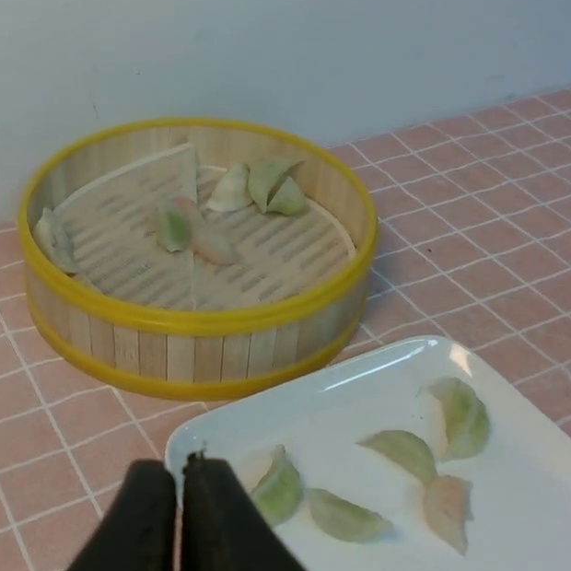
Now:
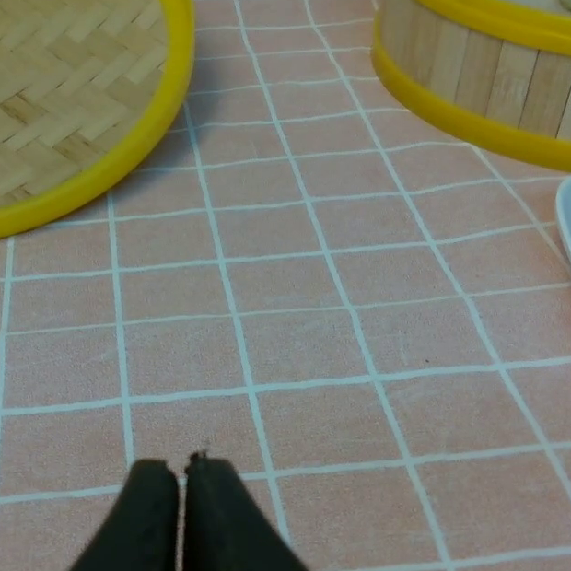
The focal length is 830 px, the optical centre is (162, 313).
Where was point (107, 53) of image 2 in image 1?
out of view
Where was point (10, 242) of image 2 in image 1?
out of view
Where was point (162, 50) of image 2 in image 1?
out of view
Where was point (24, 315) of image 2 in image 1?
out of view
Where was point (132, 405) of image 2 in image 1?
out of view
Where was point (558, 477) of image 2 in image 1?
out of view
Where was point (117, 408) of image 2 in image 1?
out of view
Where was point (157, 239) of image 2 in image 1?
out of view
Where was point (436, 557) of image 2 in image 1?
out of view
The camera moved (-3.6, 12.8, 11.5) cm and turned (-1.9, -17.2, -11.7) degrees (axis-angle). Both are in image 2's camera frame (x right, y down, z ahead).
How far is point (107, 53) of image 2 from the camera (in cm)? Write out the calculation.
In image 1: out of view, so can't triangulate
Depth by eye: about 46.0 cm
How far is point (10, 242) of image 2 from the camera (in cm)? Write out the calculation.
In image 1: out of view, so can't triangulate
Depth by eye: about 38.8 cm
